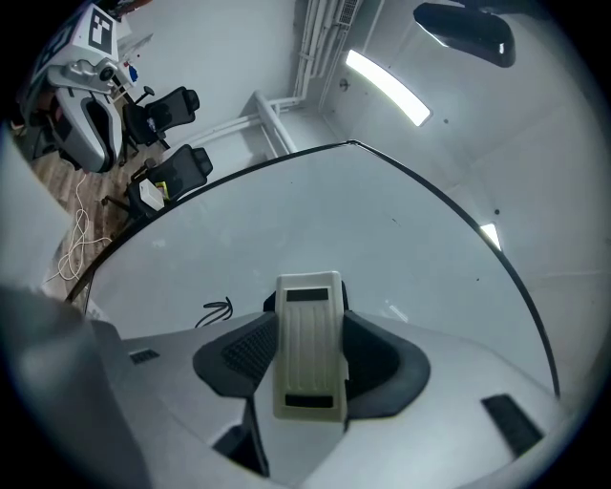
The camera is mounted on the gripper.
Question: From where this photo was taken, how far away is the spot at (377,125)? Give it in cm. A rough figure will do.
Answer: 159 centimetres

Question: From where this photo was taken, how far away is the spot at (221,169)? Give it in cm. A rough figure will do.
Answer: 195 centimetres

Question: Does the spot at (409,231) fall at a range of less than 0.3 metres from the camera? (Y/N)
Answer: Y

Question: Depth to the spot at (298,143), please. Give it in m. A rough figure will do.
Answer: 2.05 metres

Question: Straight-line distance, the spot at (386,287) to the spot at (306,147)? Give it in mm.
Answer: 2512 millimetres

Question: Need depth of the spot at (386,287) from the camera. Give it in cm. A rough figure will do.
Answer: 13 centimetres

